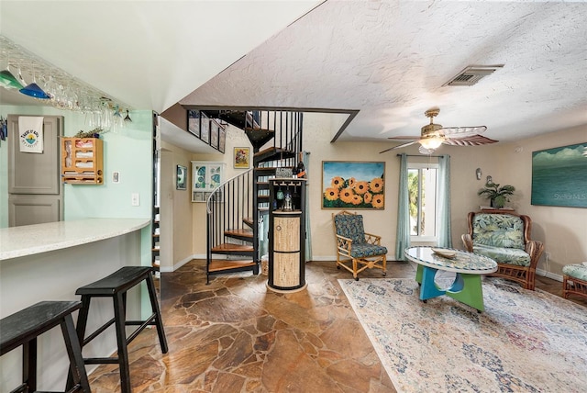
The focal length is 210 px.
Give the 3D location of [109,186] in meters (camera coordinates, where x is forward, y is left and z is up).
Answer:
(2.00, 1.74, 0.09)

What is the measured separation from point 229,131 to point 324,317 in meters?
3.62

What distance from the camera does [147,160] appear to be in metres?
2.02

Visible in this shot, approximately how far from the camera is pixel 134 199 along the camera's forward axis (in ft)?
6.59

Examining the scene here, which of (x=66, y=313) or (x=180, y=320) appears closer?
(x=66, y=313)

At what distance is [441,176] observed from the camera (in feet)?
14.1

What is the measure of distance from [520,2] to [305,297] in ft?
10.1

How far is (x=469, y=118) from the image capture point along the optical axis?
9.58 feet

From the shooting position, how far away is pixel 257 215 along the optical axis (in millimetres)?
3449

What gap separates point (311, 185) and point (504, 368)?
337 cm

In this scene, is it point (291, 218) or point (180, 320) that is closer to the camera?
point (180, 320)

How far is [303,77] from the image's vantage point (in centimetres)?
185

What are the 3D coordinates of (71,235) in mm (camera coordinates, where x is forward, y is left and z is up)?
(1248, 1309, -230)

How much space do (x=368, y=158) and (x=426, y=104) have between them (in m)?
1.97

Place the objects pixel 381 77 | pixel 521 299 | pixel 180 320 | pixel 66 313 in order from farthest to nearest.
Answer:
pixel 521 299
pixel 180 320
pixel 381 77
pixel 66 313

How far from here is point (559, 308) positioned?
2.57 meters

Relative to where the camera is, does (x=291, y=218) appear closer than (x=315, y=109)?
No

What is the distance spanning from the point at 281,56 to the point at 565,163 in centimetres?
475

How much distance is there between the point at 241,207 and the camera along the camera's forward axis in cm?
418

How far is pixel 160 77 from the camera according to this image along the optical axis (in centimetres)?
142

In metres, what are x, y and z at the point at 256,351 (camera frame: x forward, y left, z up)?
(1.87, 0.33, -1.37)

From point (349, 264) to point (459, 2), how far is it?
373 cm

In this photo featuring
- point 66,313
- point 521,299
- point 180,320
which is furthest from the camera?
point 521,299
